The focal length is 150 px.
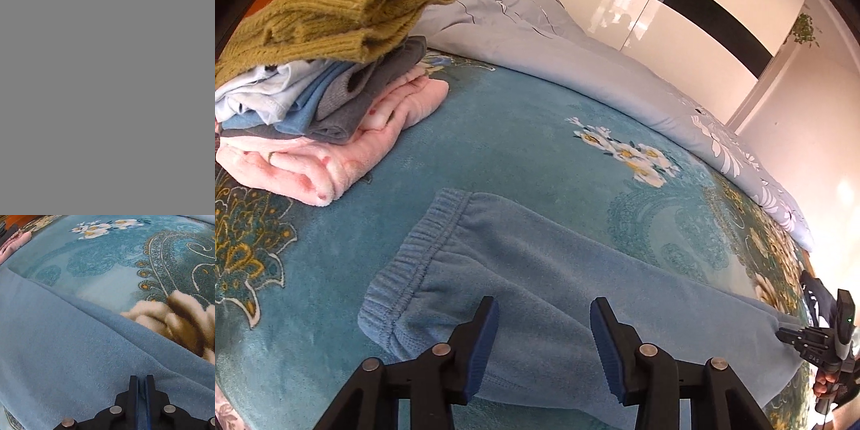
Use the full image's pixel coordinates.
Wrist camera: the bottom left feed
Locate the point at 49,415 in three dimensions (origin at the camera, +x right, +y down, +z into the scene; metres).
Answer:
(-0.058, 0.082, 0.114)

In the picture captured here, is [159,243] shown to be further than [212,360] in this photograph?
Yes

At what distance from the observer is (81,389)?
0.398ft

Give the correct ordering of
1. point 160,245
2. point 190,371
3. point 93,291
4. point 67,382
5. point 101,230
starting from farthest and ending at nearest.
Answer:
1. point 101,230
2. point 160,245
3. point 93,291
4. point 67,382
5. point 190,371

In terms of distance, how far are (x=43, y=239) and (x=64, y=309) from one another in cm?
40.8

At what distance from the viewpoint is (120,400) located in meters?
0.084

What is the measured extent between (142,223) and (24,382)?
407mm

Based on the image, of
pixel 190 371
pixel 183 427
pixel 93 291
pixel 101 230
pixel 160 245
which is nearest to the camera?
pixel 183 427

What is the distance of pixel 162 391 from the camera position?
10.3 cm

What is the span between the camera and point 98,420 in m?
0.065

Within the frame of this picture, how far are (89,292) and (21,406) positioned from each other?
0.166m

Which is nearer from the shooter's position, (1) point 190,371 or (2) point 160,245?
(1) point 190,371

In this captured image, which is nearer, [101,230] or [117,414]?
[117,414]

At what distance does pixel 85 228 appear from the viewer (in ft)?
1.286

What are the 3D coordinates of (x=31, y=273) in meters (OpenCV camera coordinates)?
(-0.175, -0.112, 0.300)

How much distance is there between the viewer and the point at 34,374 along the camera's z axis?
0.467 ft

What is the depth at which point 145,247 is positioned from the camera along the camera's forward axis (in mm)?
248

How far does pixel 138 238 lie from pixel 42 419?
0.329 meters

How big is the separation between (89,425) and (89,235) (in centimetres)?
38.8

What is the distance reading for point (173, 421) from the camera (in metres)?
0.056

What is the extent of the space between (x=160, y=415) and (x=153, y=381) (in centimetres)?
3.5

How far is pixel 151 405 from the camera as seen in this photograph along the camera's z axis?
2.92 inches

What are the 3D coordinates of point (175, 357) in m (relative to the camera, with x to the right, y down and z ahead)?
(0.057, 0.029, 0.117)
